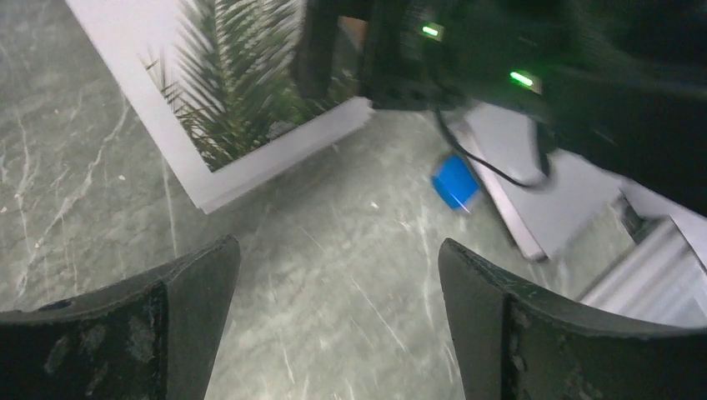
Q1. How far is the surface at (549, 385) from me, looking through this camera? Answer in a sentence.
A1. I'd say 67 mm.

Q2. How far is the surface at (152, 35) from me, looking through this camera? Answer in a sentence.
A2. I'd say 286 mm.

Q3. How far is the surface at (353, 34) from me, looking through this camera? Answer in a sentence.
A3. I'd say 328 mm.

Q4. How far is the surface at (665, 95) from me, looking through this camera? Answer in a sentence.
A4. I'd say 89 mm.

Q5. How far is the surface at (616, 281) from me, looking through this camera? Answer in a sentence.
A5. I'd say 414 mm.

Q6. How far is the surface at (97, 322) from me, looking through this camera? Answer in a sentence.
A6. I'd say 67 mm.

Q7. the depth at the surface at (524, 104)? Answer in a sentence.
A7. The surface at (524, 104) sits about 144 mm away.

